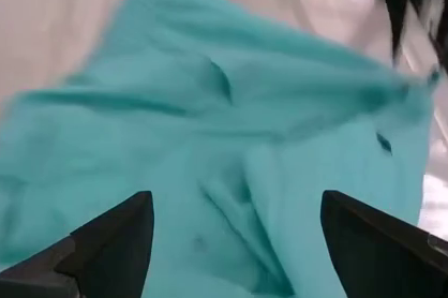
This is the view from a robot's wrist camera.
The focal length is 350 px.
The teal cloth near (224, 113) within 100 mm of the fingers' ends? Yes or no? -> No
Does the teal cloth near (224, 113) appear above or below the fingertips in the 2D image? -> Above
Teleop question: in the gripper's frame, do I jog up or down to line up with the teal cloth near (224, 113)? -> Down
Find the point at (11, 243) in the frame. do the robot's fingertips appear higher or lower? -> Higher
